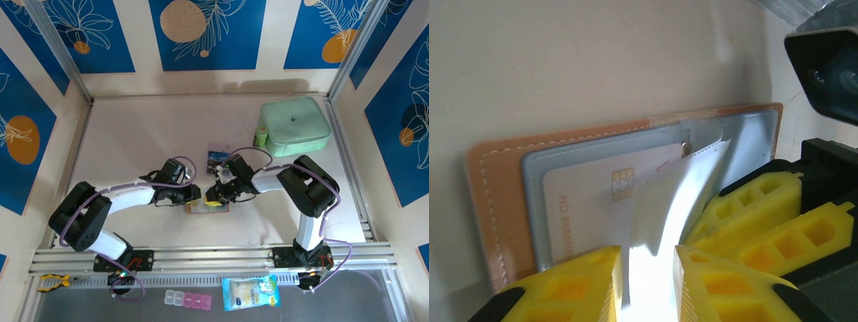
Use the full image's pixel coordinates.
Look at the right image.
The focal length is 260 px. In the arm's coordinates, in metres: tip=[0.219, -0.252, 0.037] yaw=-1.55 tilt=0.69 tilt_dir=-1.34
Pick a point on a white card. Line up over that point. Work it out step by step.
White card: pixel (584, 202)
Spot straight below the gripper: (626, 241)
Gap right in the picture: about -0.016 m
Gap up in the picture: about 0.022 m
Picture right, in the arm's axes = (cos(yaw), sin(yaw)) = (cos(-1.55), sin(-1.55)) = (0.021, -1.000)
Picture up, in the arm's axes = (-sin(yaw), cos(yaw)) = (1.000, 0.021)
Move = gap right * picture right + gap up * picture up = -0.016 * (0.021, -1.000) + 0.022 * (1.000, 0.021) = (0.022, 0.016) m
Target = tip + move = (0.219, -0.252) + (0.022, 0.016) = (0.241, -0.236) m
Length of the move = sqrt(0.022^2 + 0.016^2) = 0.027 m
Already lined up (within 0.02 m)? 0.027 >= 0.02, so no
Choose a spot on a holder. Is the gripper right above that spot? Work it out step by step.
Holder: pixel (503, 202)
Spot straight below the gripper: (626, 241)
Gap right in the picture: about -0.039 m
Gap up in the picture: about 0.029 m
Picture right, in the arm's axes = (cos(yaw), sin(yaw)) = (cos(-1.55), sin(-1.55)) = (0.021, -1.000)
Picture up, in the arm's axes = (-sin(yaw), cos(yaw)) = (1.000, 0.021)
Move = gap right * picture right + gap up * picture up = -0.039 * (0.021, -1.000) + 0.029 * (1.000, 0.021) = (0.028, 0.040) m
Target = tip + move = (0.219, -0.252) + (0.028, 0.040) = (0.247, -0.212) m
Length of the move = sqrt(0.028^2 + 0.040^2) = 0.049 m
Lined up (within 0.02 m)? 0.049 >= 0.02, so no
